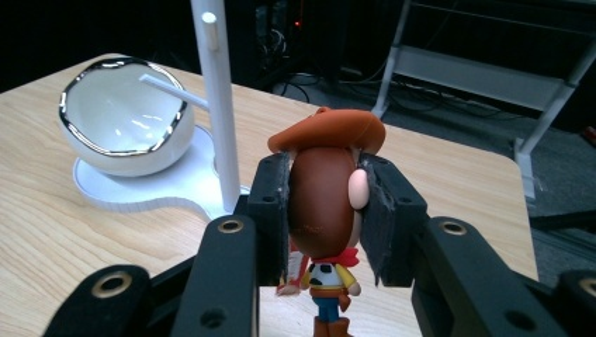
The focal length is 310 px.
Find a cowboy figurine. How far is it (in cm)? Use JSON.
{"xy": [325, 141], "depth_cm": 9.9}
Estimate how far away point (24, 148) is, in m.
0.409
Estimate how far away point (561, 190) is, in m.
1.373
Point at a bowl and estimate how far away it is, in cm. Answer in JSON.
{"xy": [127, 125], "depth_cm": 38.1}
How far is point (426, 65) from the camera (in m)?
1.512
